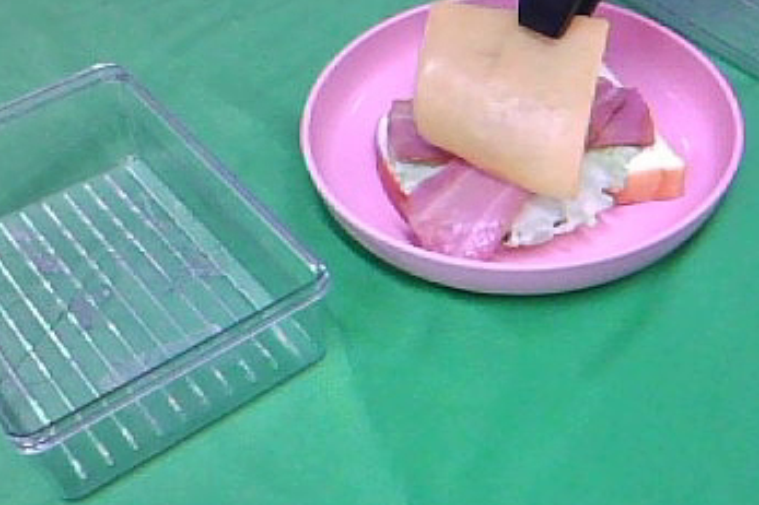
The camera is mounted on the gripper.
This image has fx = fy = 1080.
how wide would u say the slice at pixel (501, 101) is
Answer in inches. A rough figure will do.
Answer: 3
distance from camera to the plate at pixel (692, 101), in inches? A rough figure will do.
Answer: 21
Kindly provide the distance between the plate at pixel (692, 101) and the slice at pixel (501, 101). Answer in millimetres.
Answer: 126
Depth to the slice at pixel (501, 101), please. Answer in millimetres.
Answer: 465
